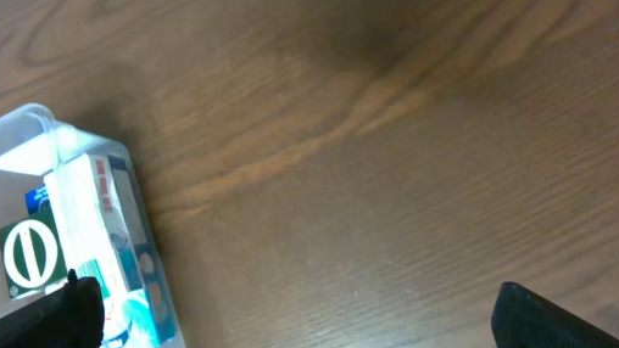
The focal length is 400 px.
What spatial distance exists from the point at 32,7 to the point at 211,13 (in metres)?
0.229

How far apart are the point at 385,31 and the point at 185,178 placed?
21.5 centimetres

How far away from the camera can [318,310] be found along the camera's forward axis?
0.315m

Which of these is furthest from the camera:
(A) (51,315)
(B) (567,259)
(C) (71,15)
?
(C) (71,15)

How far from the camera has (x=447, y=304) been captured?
293 millimetres

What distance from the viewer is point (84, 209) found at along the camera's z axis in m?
0.310

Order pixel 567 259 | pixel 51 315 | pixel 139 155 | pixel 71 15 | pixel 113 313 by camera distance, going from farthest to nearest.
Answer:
1. pixel 71 15
2. pixel 139 155
3. pixel 113 313
4. pixel 567 259
5. pixel 51 315

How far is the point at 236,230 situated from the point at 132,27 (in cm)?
23.3

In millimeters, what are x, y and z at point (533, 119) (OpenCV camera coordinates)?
(162, -40, 290)

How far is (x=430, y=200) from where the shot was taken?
30.2 centimetres

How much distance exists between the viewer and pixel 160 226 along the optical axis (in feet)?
1.175

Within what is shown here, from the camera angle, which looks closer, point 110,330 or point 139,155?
point 110,330

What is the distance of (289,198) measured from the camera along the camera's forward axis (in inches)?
12.99

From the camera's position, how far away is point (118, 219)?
0.322 metres

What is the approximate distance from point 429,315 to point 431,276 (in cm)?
2.8

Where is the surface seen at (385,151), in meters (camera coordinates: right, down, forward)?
(0.060, -0.018, 0.314)

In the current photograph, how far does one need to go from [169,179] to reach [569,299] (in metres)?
0.328

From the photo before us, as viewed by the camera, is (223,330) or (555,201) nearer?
(555,201)

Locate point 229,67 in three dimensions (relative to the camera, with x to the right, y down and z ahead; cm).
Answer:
(-7.3, -9.7, 35.6)

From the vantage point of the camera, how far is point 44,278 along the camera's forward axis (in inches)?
12.56

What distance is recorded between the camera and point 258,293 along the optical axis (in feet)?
1.079

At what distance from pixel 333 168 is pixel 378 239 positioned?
0.066 m
